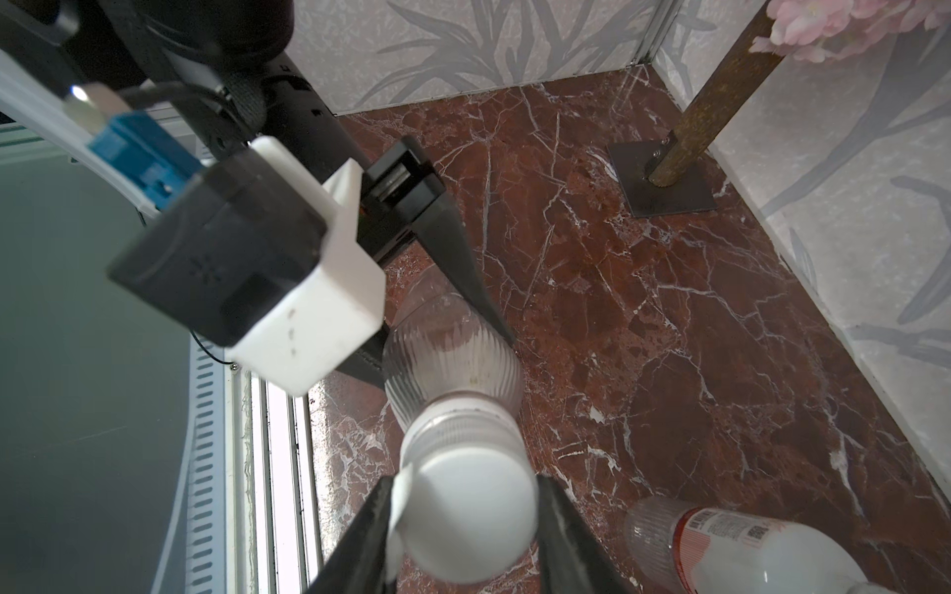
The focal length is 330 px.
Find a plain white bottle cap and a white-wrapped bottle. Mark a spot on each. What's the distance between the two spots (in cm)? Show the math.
Plain white bottle cap: pixel (470, 516), depth ≈ 8.1 cm
White-wrapped bottle: pixel (698, 549), depth ≈ 25.5 cm
Offset across the image ≈ 22.0 cm
Depth offset = 25.5 - 8.1 = 17.4 cm
Straight-line distance = √(offset across the image² + depth offset²) = √(22.0² + 17.4²) = 28.0 cm
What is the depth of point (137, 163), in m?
0.07
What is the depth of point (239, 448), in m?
0.38
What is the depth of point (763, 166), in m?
0.54
